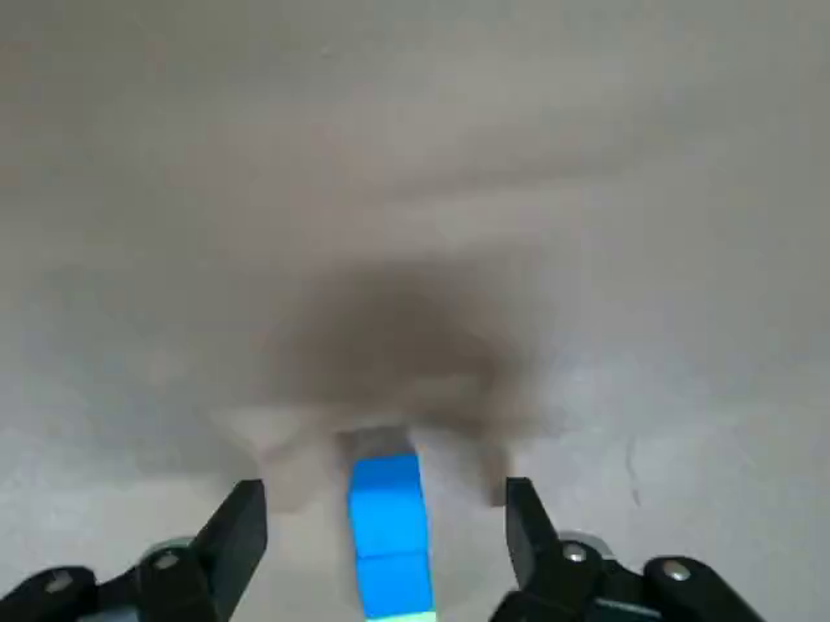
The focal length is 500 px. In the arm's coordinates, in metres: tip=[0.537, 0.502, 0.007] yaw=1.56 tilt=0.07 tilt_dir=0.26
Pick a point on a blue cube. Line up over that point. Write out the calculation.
Blue cube: at (385, 517)
Going straight down, the gripper lands at: (389, 488)
Gap right in the picture ~ 0.000 m
Gap up in the picture ~ 0.003 m
Picture right, in the arm's axes = (cos(yaw), sin(yaw)) = (cos(1.56), sin(1.56)) = (0.011, 1.000)
Picture up, in the arm's axes = (-sin(yaw), cos(yaw)) = (-1.000, 0.011)
Move = gap right * picture right + gap up * picture up = 0.000 * (0.011, 1.000) + 0.003 * (-1.000, 0.011) = (-0.003, 0.000) m
New position = tip + move = (0.537, 0.502) + (-0.003, 0.000) = (0.534, 0.502) m
Distance to move = sqrt((-0.003)**2 + 0.000**2) = 0.003 m
Already lined up (within 0.02 m)? 0.003 < 0.02, so yes
